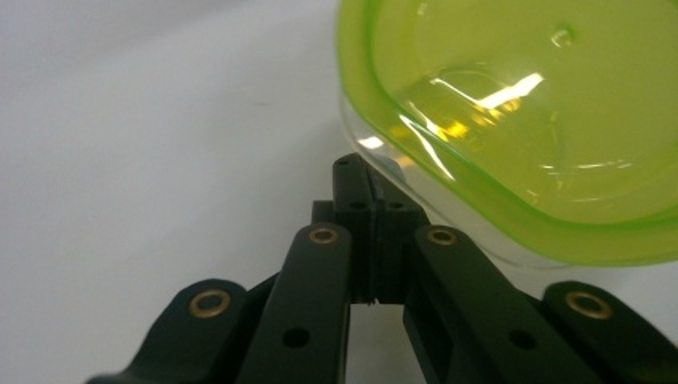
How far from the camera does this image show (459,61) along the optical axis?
14.9 cm

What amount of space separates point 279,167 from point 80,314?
0.084 m

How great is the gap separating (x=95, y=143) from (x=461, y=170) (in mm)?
143

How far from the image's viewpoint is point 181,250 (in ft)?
0.405

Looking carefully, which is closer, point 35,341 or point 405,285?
point 405,285

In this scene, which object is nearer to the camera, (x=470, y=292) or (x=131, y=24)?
(x=470, y=292)

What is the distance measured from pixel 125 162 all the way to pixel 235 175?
4.3 centimetres

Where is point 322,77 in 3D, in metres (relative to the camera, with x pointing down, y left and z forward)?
(-0.048, 0.007, 0.145)

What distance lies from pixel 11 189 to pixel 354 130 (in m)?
0.130

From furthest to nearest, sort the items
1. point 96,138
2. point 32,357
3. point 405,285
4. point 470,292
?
point 96,138 → point 32,357 → point 405,285 → point 470,292

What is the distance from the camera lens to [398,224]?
0.087m

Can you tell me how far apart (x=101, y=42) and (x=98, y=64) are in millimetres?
12

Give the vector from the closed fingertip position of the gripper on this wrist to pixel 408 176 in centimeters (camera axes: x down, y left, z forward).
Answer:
(-0.8, -1.6, 2.0)

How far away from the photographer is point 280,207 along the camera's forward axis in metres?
0.127

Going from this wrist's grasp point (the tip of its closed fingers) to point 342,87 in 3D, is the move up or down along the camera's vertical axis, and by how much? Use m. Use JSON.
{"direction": "up", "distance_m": 0.044}

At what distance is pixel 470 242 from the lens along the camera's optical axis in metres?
0.077

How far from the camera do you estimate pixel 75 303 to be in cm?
11.7

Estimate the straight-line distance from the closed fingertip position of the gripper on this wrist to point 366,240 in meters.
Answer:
0.027

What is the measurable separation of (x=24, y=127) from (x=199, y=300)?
0.438 ft

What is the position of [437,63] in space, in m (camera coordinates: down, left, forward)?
(-0.055, -0.042, 0.148)

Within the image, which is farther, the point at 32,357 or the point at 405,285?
the point at 32,357

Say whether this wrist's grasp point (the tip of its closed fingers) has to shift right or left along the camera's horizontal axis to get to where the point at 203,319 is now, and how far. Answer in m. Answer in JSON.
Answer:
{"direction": "left", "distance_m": 0.032}

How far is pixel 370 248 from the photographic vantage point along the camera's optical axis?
86mm

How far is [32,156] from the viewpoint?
5.25 inches

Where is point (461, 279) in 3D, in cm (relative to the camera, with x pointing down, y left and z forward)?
(1.6, -2.3, 6.5)

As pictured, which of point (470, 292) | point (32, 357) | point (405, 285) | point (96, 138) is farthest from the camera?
point (96, 138)

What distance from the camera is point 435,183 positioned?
133 millimetres
